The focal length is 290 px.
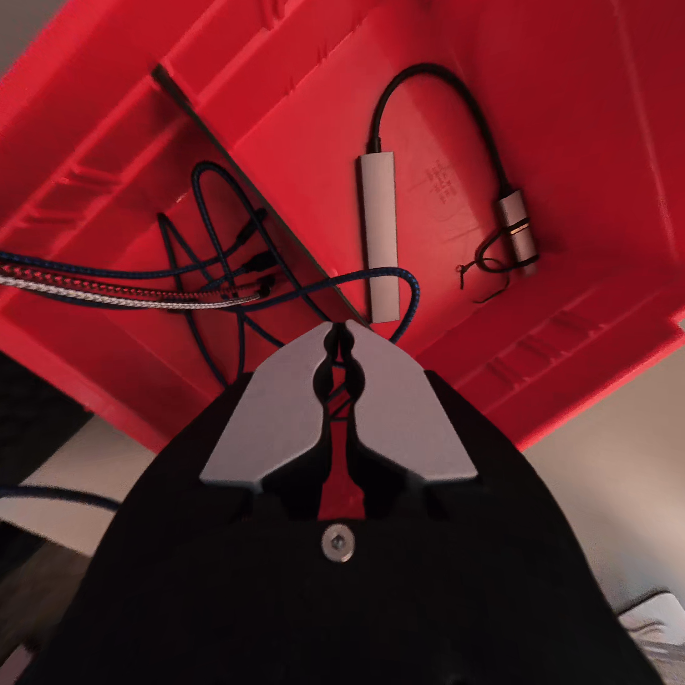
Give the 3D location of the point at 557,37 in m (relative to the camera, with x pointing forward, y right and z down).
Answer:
(0.119, 0.089, -0.126)

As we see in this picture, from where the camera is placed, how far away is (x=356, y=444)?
0.072 m

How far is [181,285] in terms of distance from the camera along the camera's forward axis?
0.605 feet

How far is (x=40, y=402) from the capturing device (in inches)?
7.39

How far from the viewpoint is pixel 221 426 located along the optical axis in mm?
77

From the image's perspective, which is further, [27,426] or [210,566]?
[27,426]

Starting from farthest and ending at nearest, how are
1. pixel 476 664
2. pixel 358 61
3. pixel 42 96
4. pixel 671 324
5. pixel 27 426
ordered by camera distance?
pixel 27 426 > pixel 358 61 > pixel 671 324 > pixel 42 96 > pixel 476 664

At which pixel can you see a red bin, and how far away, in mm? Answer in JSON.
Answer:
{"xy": [578, 92], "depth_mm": 126}

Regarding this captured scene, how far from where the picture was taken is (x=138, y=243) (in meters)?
0.175

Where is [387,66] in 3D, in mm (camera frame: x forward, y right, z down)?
(160, 25, -153)

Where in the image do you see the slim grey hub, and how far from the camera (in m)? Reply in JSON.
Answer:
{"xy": [382, 237], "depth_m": 0.185}

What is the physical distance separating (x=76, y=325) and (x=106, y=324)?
0.018 m

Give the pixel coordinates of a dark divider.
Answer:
(222,144)

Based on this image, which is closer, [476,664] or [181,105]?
[476,664]

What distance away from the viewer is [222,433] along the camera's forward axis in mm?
75

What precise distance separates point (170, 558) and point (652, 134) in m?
0.207

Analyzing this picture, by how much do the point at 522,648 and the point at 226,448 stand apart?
64mm

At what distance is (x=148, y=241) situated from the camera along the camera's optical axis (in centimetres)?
17.6

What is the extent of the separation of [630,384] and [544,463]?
11.6cm

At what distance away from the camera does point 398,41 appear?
15.6cm

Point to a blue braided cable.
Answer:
(385, 271)
